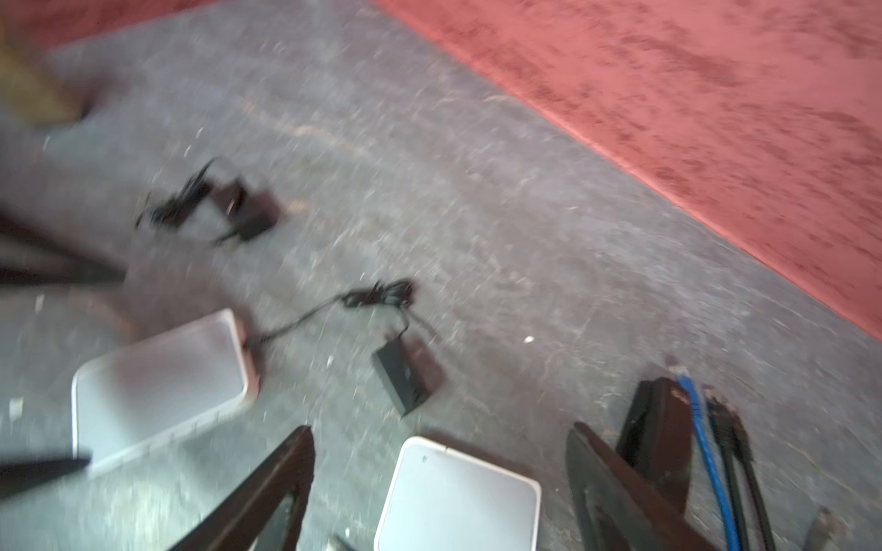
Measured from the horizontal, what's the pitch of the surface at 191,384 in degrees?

1 deg.

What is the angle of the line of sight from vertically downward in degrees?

29 deg.

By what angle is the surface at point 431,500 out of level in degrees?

1 deg.

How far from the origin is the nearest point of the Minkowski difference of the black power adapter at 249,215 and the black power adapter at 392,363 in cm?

16.3 cm.

